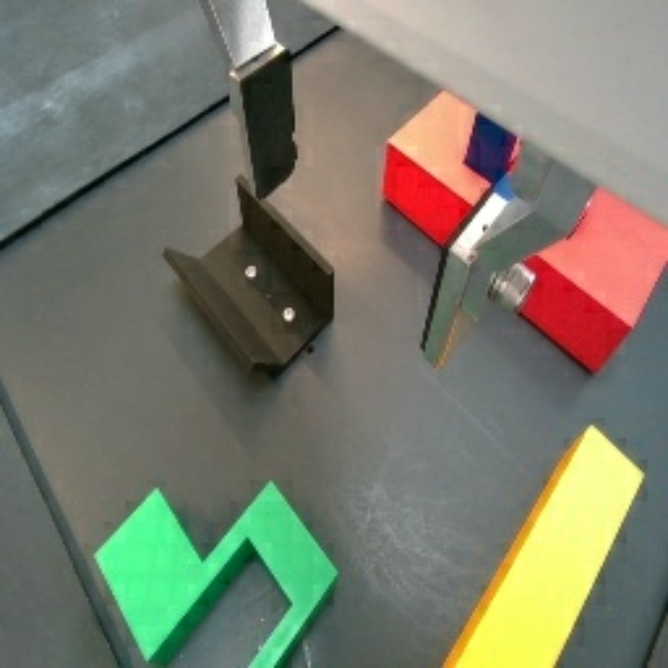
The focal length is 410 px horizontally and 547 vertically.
I want the one farther from the camera, the fixture at pixel <254, 283> or pixel <176, 617>. Answer in JSON.
Answer:
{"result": "fixture at pixel <254, 283>"}
Need to know the nearer one: pixel <651, 340> or pixel <56, 160>. Answer in JSON.
Answer:
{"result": "pixel <651, 340>"}
Report the depth value at pixel <53, 160>. (in centimeters) Round it. Answer in JSON.
Answer:
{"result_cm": 44}
Distance of pixel <395, 267> from the lens? (in centimeters) Round it. Answer in JSON.
Answer:
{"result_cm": 39}
I want to know how far pixel <512, 330> is from the camera. (in centimeters) Round it. Answer in JSON.
Answer:
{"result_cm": 36}
